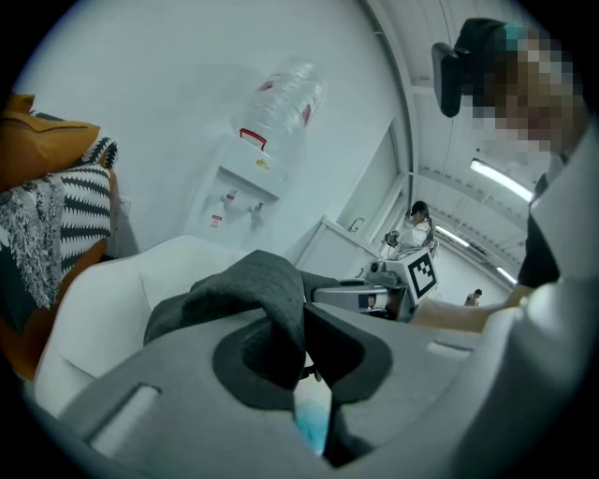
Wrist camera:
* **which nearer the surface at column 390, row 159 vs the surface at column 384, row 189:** The surface at column 390, row 159
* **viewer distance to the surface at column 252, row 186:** 44.6 centimetres
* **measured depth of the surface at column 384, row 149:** 172.9 centimetres
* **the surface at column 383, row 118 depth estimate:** 116.2 centimetres
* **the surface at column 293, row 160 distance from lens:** 83.3 centimetres
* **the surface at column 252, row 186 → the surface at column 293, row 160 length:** 51.6 centimetres
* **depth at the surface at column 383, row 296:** 16.5 centimetres
